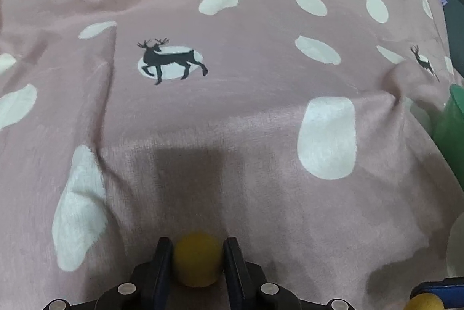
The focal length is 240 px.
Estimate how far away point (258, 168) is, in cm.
14.8
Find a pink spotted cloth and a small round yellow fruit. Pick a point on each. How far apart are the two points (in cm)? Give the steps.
Pink spotted cloth: pixel (299, 149), depth: about 15.2 cm
Small round yellow fruit: pixel (197, 254), depth: about 10.5 cm
Difference across the image: about 9.0 cm
Depth difference = 15.2 - 10.5 = 4.7 cm
Distance = sqrt(difference across the image^2 + depth difference^2) = sqrt(9.0^2 + 4.7^2) = 10.2 cm
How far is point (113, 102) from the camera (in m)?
0.176
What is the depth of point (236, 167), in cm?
14.5
